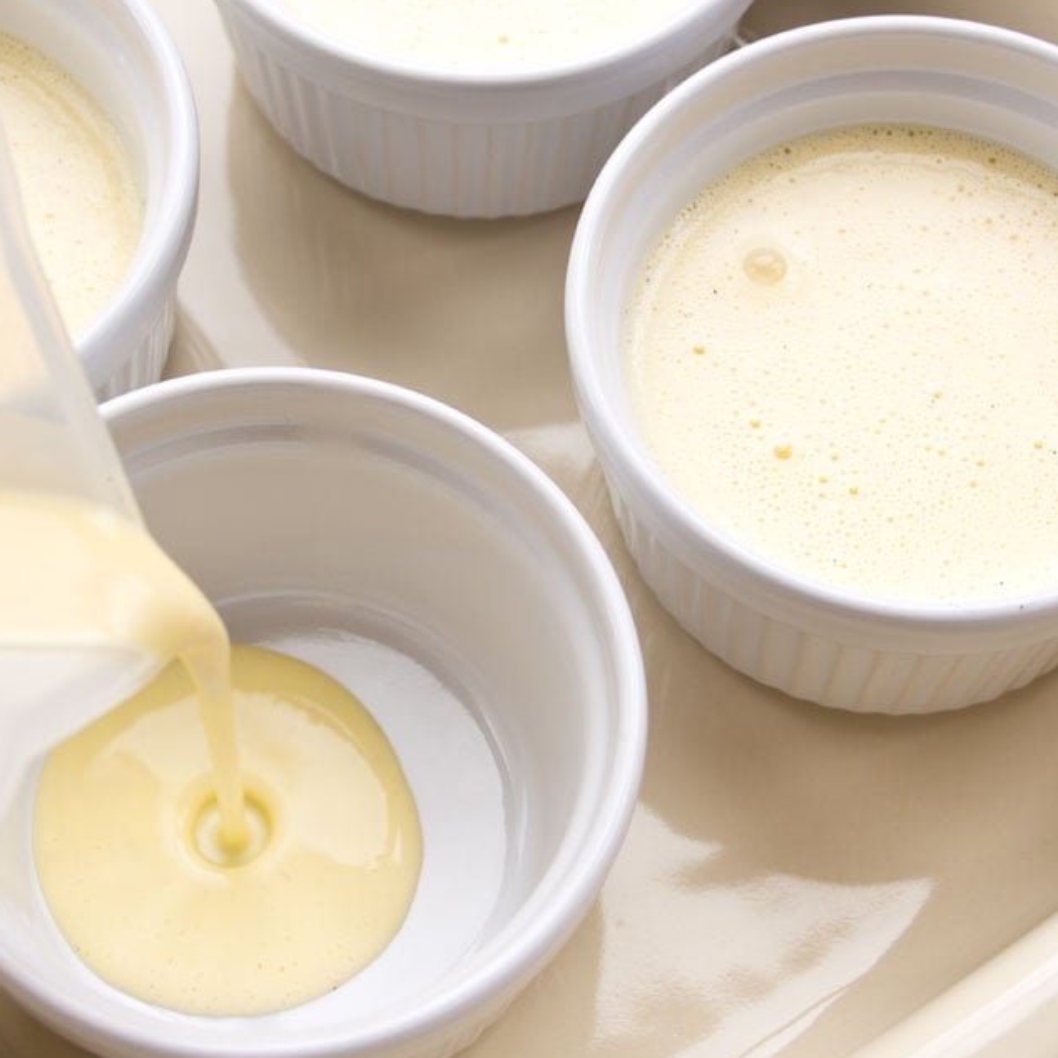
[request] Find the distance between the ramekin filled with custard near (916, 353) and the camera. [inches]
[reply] From the lens, the ramekin filled with custard near (916, 353) is about 16.5 inches away.
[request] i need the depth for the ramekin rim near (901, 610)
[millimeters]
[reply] From the viewpoint of this photo, the ramekin rim near (901, 610) is 385 millimeters away.
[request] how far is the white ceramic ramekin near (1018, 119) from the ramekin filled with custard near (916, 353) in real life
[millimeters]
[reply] The distance separating the ramekin filled with custard near (916, 353) and the white ceramic ramekin near (1018, 119) is roughly 38 millimeters.
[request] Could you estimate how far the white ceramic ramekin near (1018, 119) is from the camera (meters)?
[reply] Measured from the camera, the white ceramic ramekin near (1018, 119) is 0.432 meters away.
